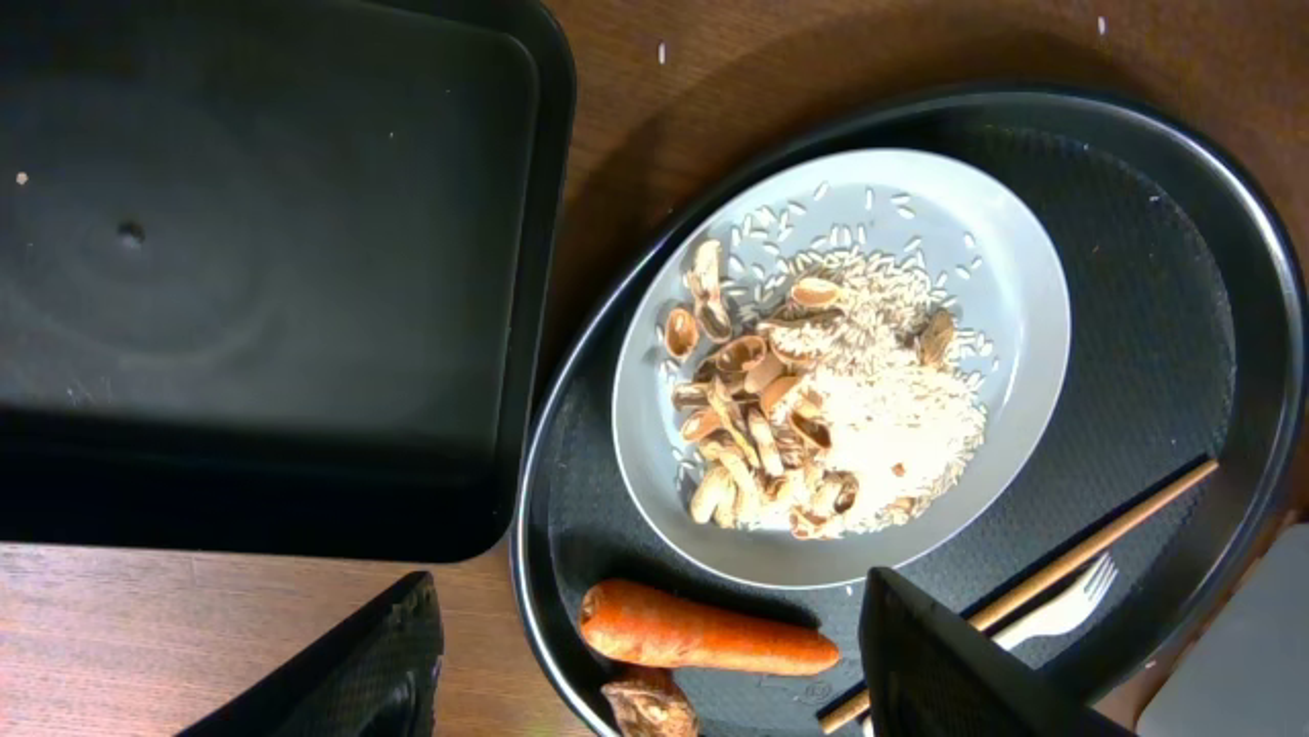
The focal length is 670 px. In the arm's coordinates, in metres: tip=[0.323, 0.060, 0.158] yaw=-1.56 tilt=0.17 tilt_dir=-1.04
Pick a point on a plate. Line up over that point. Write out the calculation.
Plate: pixel (896, 203)
Spot straight below the gripper: (590, 316)
Offset right in the image ≈ 0.113 m
Offset up in the image ≈ 0.036 m
Image right, in the arm's axes = (cos(yaw), sin(yaw)) = (cos(-1.56), sin(-1.56)) = (0.011, -1.000)
Image up, in the arm's axes = (-sin(yaw), cos(yaw)) = (1.000, 0.011)
Move = offset right · image right + offset up · image up = 0.113 · (0.011, -1.000) + 0.036 · (1.000, 0.011) = (0.037, -0.113) m
Goal = tip + move = (0.323, 0.060) + (0.037, -0.113) = (0.360, -0.053) m
Distance to move = √(0.037² + (-0.113)²) = 0.119 m
Lined up before the move (within 0.02 m)? 0.119 ≥ 0.02, so no
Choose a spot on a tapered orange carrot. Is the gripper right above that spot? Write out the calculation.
Tapered orange carrot: pixel (647, 627)
Spot straight below the gripper: (590, 316)
Offset right in the image ≈ 0.020 m
Offset up in the image ≈ -0.139 m
Image right, in the arm's axes = (cos(yaw), sin(yaw)) = (cos(-1.56), sin(-1.56)) = (0.011, -1.000)
Image up, in the arm's axes = (-sin(yaw), cos(yaw)) = (1.000, 0.011)
Move = offset right · image right + offset up · image up = 0.020 · (0.011, -1.000) + (-0.139) · (1.000, 0.011) = (-0.139, -0.022) m
Goal = tip + move = (0.323, 0.060) + (-0.139, -0.022) = (0.184, 0.038) m
Distance to move = √((-0.139)² + (-0.022)²) = 0.141 m
Lined up (within 0.02 m)? 0.141 ≥ 0.02, so no
